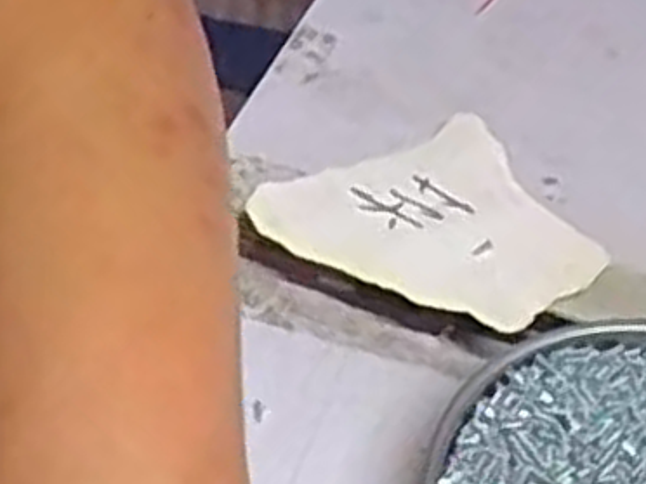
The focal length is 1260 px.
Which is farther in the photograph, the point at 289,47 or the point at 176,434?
the point at 289,47

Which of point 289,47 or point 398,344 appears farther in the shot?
point 289,47

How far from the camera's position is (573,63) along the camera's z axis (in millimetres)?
488

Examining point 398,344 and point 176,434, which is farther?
point 398,344

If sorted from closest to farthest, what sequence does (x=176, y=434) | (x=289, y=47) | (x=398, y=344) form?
1. (x=176, y=434)
2. (x=398, y=344)
3. (x=289, y=47)

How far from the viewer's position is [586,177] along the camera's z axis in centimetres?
43.8

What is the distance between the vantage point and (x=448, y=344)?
39.2 cm

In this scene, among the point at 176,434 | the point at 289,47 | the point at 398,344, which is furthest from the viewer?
the point at 289,47

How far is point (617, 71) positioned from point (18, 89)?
285 mm

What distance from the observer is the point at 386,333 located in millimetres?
397

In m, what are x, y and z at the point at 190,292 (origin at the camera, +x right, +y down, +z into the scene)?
(-0.026, 0.010, 0.250)

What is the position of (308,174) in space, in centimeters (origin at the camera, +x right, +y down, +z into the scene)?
(-0.5, -2.2, 42.3)

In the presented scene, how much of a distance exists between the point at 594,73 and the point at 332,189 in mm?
131

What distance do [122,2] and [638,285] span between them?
0.19m

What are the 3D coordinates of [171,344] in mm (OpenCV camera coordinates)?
(-29, 19, 236)

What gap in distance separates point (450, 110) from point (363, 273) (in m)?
0.09

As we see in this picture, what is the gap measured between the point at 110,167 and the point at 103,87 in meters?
0.02

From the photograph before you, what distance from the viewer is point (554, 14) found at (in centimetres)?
51.2

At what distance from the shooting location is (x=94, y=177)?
0.26m

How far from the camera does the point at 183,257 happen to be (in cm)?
25.6

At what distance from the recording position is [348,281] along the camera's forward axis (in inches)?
15.64

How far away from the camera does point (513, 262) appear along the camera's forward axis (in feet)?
1.31

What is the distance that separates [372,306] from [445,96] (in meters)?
0.10
